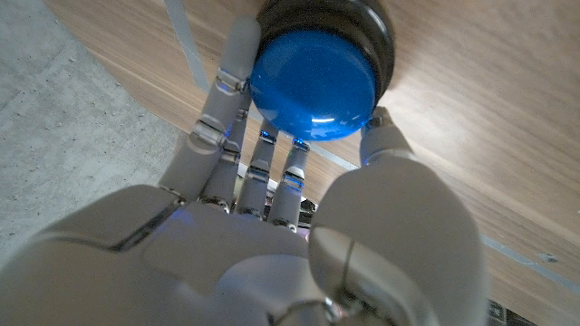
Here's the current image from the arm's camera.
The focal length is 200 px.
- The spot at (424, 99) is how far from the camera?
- 12.8 cm.
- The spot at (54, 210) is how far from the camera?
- 39.8 cm.
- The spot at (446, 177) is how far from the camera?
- 18.0 cm.
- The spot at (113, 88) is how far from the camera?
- 39.9 cm.
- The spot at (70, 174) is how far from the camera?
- 39.4 cm.
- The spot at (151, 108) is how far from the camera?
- 43.6 cm.
